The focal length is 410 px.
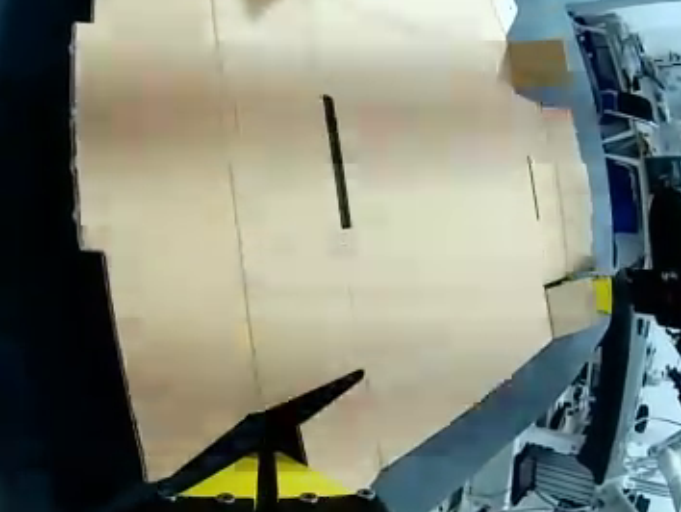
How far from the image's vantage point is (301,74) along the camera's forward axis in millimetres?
115

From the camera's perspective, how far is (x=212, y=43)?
93mm

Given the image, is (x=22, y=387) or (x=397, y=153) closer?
(x=22, y=387)

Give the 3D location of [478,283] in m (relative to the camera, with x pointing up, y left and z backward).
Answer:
(-0.011, -0.064, -0.180)

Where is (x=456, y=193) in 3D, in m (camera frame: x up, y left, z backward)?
(0.028, -0.051, -0.171)

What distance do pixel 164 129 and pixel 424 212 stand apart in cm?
10.0

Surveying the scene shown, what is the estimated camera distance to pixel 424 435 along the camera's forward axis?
154mm

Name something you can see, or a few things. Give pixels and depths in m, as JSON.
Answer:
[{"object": "box", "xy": [324, 203], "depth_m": 0.118}]

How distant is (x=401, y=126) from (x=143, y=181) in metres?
0.10

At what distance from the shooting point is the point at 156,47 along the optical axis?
81 millimetres

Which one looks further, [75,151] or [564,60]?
[564,60]

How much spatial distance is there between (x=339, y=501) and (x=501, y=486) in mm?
1865

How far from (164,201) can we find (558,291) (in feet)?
0.83

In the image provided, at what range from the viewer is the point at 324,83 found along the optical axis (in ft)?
0.40

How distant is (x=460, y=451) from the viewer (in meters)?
0.19

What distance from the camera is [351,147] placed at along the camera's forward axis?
0.418ft

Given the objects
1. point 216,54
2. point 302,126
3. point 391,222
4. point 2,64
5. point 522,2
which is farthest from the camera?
point 522,2

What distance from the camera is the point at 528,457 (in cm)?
150.4
